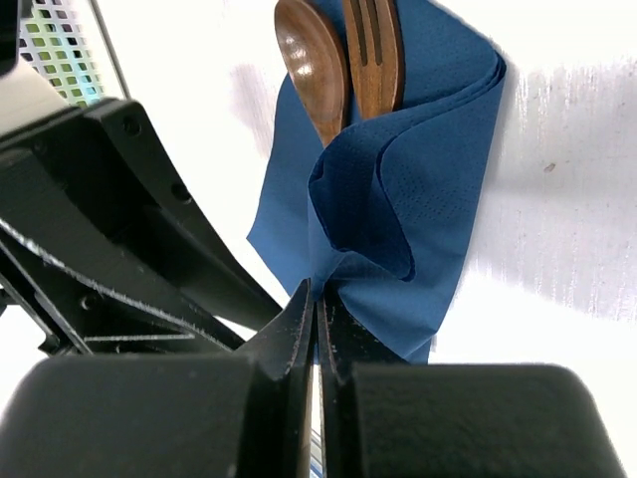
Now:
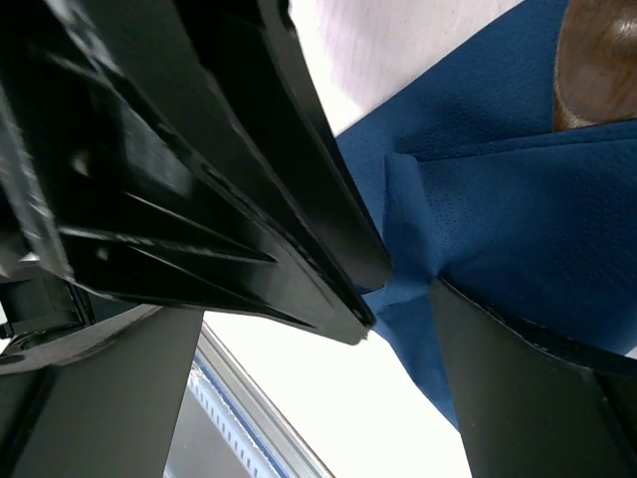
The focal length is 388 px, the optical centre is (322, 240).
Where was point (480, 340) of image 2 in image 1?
on the gripper
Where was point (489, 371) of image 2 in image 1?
on the gripper
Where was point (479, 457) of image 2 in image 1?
on the gripper
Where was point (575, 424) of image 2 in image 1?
on the gripper
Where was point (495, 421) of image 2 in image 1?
on the gripper
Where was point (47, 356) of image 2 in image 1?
on the gripper
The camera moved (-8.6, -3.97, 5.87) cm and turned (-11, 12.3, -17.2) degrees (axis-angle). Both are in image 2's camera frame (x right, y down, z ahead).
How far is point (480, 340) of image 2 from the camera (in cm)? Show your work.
Match in image 1: it moves with the camera, so can't triangulate
Depth ≈ 10.4 cm
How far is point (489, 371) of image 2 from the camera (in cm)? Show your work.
Match in image 1: it moves with the camera, so can't triangulate
Depth ≈ 9.9 cm
